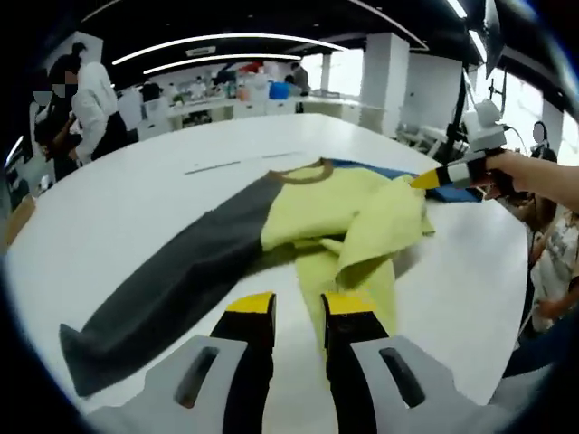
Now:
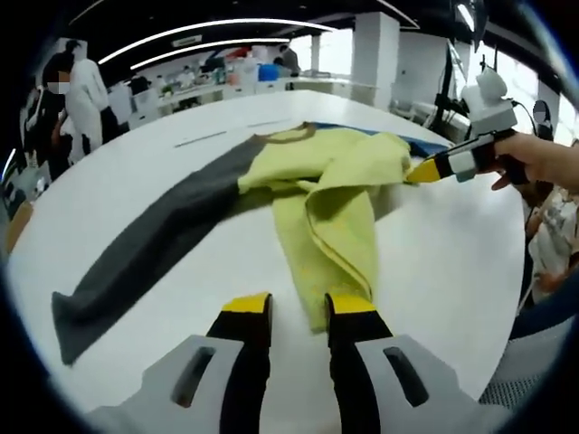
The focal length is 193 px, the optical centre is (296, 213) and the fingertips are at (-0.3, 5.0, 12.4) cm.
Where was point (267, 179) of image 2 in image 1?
[291, 237]
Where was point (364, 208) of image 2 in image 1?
[387, 276]
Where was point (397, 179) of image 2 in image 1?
[418, 236]
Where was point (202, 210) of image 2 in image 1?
[222, 266]
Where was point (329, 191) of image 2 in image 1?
[357, 264]
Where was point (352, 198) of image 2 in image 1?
[376, 267]
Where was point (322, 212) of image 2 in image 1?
[348, 282]
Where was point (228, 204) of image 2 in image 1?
[250, 260]
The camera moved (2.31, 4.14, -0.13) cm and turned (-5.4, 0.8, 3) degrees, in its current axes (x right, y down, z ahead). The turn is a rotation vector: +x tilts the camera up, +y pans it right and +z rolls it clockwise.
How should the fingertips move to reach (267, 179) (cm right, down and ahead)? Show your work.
In image 1: (291, 237)
Lens distortion: small
Corrected for the turn = (291, 237) rotated by (5.4, -0.8, -3) degrees = (289, 219)
Shift in y = 219 - 179 = 40 px
Pixels from centre = 219 - 213 = 6 px
Depth = (focal length × move down - pixels from centre × move ahead) / shift = (193 × 4.14 - 6 × (-0.13)) / 40 = (799.02 - (-0.78)) / 40 = 799.8 / 40 = 20.0 cm
Right of the camera = (x - centre x) × depth / focal length = (267 - 296) × 20.0 / 193 = -3.0 cm
Down from the camera = (y - centre y) × depth / focal length = (179 - 213) × 20.0 / 193 = -3.5 cm
From the fingertips = (right, down, depth) - fingertips = (-3.0, -3.5, 20.0) - (-0.3, 5.0, 12.4) = (-2.7, -8.5, 7.6) cm
Between the fingers? no
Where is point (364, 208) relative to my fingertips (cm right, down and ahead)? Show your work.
In image 1: (387, 276)
Lens distortion: too large to triangulate
Estimated depth ≈ 15.6 cm
Right of the camera ≈ 5.7 cm
Down from the camera ≈ -0.4 cm
From the fingertips = (right, down, depth) - fingertips = (5.7, -0.4, 15.6) - (-0.3, 5.0, 12.4) = (6.0, -5.4, 3.2) cm
Between the fingers? no
